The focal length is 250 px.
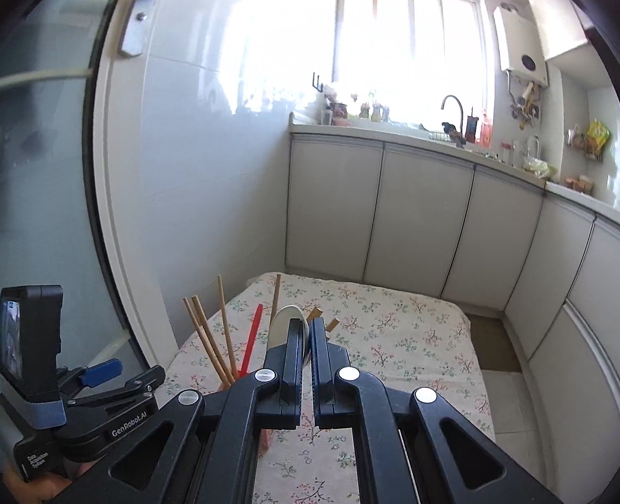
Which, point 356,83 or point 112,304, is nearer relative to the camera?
point 112,304

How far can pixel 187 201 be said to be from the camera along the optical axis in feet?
1.77

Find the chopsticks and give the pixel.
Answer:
(208, 338)

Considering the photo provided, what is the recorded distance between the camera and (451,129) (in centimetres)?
110.7

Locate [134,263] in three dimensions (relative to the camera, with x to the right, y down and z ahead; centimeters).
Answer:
(-24.8, 1.3, 28.8)

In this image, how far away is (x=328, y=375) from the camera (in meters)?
0.08

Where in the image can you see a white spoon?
(284,321)

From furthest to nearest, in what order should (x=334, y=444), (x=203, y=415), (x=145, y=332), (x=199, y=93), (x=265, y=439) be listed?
(x=199, y=93)
(x=145, y=332)
(x=334, y=444)
(x=265, y=439)
(x=203, y=415)

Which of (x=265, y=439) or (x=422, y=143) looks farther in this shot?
(x=422, y=143)

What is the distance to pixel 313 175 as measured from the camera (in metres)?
1.07

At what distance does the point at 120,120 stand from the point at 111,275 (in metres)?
0.20

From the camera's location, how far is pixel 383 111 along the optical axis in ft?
4.47

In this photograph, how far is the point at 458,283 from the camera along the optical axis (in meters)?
1.04

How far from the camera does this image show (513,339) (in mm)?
860

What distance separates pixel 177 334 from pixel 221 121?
0.59 metres

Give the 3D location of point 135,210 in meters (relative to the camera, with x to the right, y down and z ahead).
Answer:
(-0.238, -0.060, 0.275)

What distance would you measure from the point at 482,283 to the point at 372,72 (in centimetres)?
147.5

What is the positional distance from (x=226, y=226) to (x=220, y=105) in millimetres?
364

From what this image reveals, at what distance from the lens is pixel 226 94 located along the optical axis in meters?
0.56
